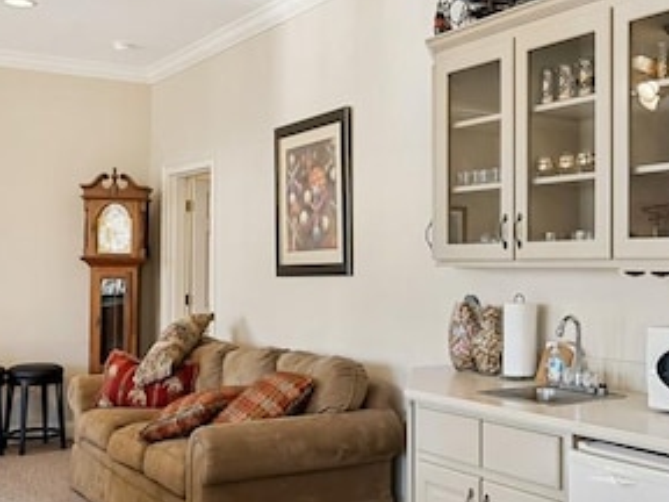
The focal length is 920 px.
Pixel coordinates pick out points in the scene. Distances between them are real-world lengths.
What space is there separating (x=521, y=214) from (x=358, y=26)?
6.34ft

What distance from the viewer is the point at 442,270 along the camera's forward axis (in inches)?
161

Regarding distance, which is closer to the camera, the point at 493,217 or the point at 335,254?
the point at 493,217

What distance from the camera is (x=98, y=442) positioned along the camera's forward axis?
504 centimetres

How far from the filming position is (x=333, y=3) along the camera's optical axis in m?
5.01

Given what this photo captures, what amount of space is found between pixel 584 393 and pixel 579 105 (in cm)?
97

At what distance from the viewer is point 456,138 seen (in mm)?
3554

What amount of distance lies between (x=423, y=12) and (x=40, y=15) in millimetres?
2795

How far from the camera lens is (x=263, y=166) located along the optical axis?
5.79 meters

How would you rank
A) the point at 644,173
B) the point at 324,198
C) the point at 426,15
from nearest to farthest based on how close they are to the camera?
the point at 644,173 < the point at 426,15 < the point at 324,198

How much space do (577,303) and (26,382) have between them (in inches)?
174

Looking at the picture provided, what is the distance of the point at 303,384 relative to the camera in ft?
13.8

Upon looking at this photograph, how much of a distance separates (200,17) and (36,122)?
188 centimetres

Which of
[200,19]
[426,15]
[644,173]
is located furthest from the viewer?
[200,19]

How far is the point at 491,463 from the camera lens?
284cm

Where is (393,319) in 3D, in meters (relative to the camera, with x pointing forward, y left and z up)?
(4.44, -0.29, -0.33)

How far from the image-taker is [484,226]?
3.43 m

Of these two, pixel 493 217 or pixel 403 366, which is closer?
pixel 493 217

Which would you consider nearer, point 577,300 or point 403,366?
point 577,300

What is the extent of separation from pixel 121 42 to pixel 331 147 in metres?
2.35

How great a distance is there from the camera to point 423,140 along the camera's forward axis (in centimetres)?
420

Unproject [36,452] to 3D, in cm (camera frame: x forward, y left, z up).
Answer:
(670, 206, -141)

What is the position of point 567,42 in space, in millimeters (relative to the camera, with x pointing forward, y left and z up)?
(3034, -783, 697)
